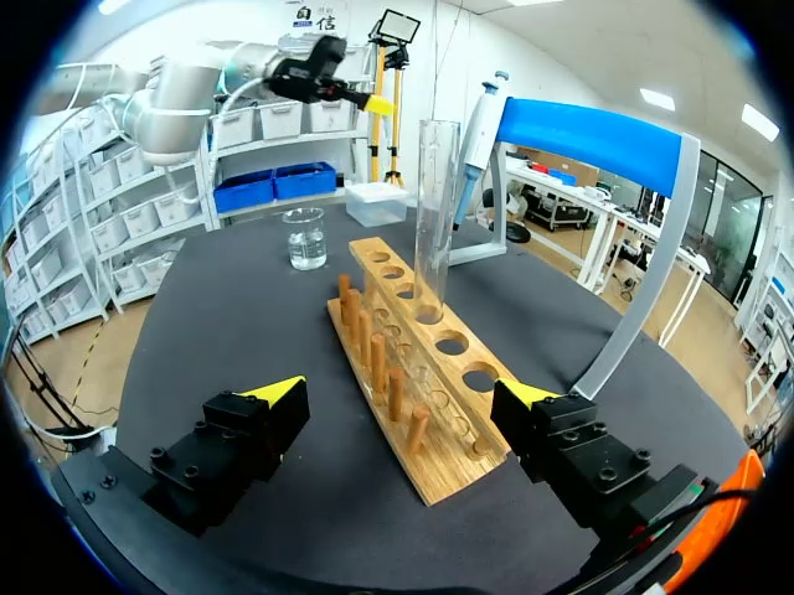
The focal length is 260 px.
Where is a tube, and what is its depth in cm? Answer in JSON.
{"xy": [439, 136], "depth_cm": 10.6}
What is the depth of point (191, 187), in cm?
128.3
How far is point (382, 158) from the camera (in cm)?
215.1
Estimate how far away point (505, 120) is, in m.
0.26
